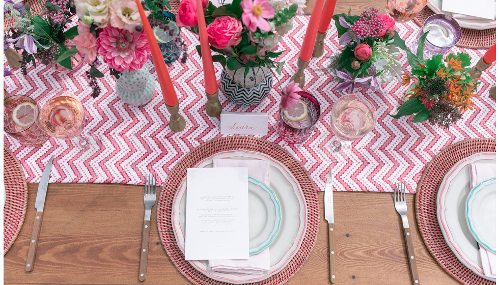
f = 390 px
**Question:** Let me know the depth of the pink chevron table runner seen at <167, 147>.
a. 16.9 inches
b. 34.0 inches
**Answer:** b.

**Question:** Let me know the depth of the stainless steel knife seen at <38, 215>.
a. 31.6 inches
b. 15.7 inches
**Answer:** a.

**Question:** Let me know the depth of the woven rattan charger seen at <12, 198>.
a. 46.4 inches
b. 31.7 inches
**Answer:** b.

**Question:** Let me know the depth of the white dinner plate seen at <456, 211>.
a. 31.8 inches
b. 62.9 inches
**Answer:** a.

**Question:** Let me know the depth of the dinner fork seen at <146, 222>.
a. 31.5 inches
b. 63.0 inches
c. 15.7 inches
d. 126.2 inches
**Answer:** a.

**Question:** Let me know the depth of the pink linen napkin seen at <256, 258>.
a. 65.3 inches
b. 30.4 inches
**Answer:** b.

